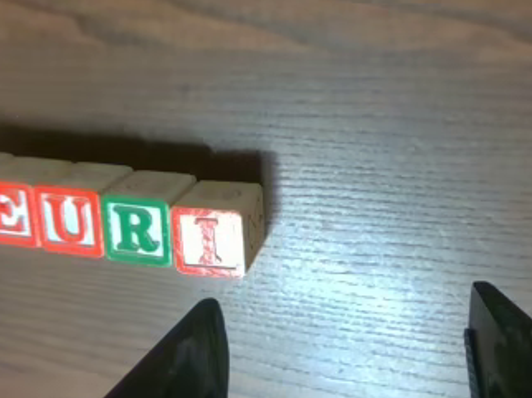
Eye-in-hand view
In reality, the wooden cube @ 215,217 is 3.7 centimeters wide.
